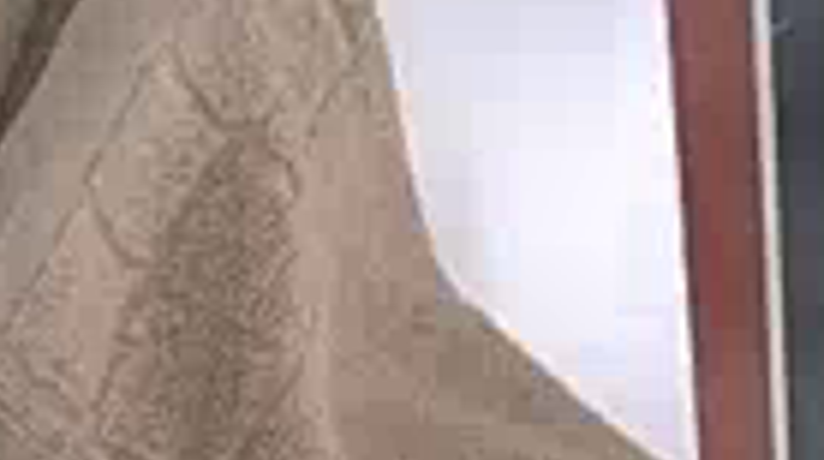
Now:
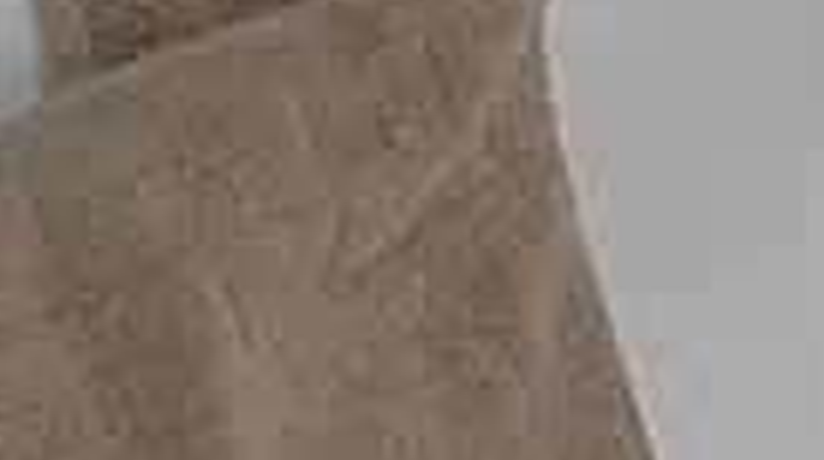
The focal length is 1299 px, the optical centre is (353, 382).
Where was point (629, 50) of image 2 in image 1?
out of view
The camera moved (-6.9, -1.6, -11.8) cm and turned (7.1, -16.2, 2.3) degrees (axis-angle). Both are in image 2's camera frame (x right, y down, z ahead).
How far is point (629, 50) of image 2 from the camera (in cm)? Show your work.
In image 1: out of view, so can't triangulate
Depth by eye ≈ 39.0 cm
